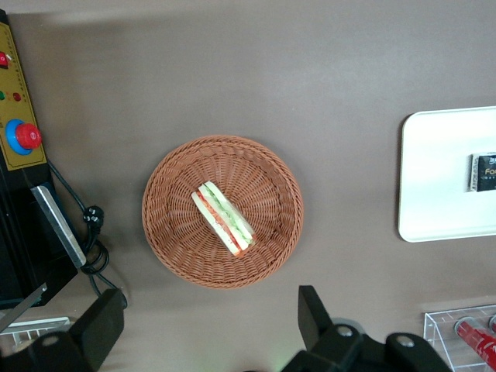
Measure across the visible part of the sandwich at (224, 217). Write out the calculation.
Real size: about 5.2 cm
Edges: (212, 227), (236, 209)
Size in the image = sqrt((236 - 212)^2 + (227 - 209)^2) = 30 px
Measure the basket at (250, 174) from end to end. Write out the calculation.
Real size: about 29.1 cm
Edges: (142, 211), (302, 211)
Size in the image = 302 - 142 = 160 px
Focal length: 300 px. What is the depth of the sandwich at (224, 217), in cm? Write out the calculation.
Depth = focal length * real size / size in the image = 300 * 5.2 / 30 = 52.0 cm
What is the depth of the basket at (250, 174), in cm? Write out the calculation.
Depth = focal length * real size / size in the image = 300 * 29.1 / 160 = 54.6 cm
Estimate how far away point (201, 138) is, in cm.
51.6
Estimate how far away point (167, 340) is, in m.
0.669
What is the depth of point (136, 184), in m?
0.584
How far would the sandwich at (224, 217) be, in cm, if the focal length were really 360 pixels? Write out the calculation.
Depth = focal length * real size / size in the image = 360 * 5.2 / 30 = 62.4 cm
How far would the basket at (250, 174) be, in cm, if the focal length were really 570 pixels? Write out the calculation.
Depth = focal length * real size / size in the image = 570 * 29.1 / 160 = 103.7 cm
